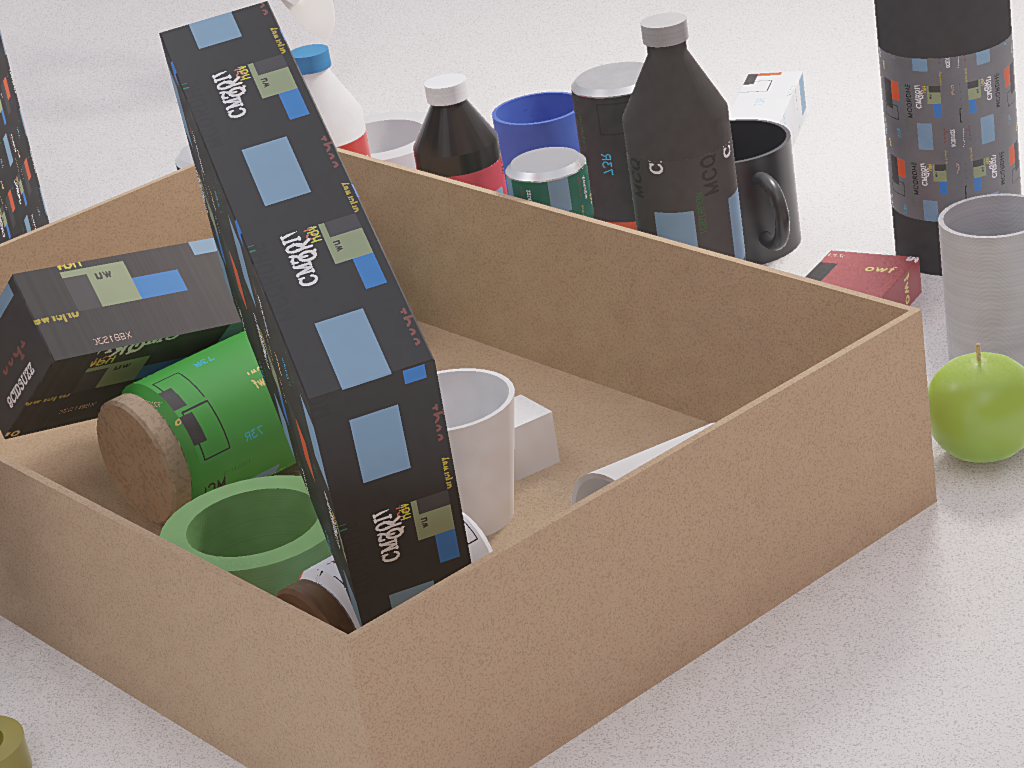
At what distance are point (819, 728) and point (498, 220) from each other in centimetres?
49.6

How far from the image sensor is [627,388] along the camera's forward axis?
149.4cm

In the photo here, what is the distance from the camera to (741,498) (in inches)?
47.65

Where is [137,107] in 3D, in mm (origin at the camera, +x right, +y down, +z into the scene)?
(-349, -258, 2191)

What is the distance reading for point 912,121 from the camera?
1552mm

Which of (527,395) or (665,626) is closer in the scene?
(665,626)

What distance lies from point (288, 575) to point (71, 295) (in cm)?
25.0

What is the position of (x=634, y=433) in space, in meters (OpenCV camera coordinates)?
(0.075, 0.030, 1.447)

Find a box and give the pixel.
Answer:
(320, 311)

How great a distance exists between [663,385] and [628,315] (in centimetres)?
4.9

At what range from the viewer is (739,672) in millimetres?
1200

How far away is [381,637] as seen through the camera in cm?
106.6

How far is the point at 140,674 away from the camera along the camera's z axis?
4.086 feet

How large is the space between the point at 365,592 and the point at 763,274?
0.339 m

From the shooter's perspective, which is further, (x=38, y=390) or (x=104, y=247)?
(x=104, y=247)

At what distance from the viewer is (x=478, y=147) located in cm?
164.8

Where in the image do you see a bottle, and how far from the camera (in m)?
[681,146], 1.511 m

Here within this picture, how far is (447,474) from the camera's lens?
3.640 ft
